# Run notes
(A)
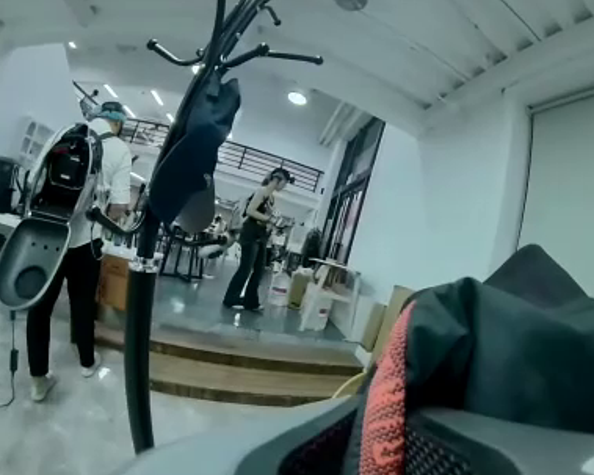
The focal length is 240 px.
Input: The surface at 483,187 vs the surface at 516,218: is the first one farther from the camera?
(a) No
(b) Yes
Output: b
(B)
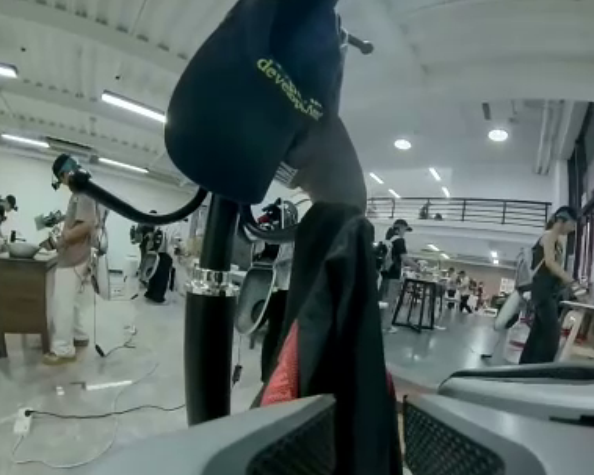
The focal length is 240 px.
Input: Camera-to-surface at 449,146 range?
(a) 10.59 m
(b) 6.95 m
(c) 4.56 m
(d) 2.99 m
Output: c
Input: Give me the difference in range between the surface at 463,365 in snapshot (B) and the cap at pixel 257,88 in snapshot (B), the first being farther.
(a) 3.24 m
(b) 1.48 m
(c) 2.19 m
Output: b
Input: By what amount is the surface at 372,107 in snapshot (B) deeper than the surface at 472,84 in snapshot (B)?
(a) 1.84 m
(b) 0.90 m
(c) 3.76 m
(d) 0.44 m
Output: b
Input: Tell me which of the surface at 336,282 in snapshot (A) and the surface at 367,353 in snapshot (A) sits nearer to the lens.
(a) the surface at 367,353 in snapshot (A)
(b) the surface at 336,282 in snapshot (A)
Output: a
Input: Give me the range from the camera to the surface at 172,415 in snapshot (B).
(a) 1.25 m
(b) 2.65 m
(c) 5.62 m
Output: a
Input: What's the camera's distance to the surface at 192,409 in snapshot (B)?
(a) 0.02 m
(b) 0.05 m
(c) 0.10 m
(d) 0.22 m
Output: d
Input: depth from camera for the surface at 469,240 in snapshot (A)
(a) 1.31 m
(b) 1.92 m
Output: a
